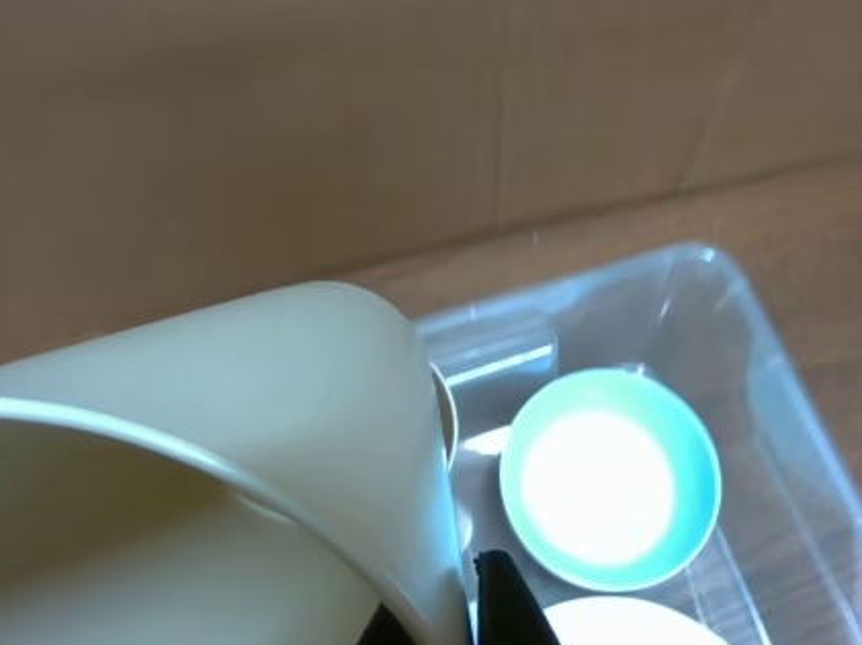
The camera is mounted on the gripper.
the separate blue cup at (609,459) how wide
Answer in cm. around 12 centimetres
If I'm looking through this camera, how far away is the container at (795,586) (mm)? around 407 millimetres
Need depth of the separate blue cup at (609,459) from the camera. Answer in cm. around 41 centimetres
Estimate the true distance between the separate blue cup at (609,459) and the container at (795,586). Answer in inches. around 5 inches
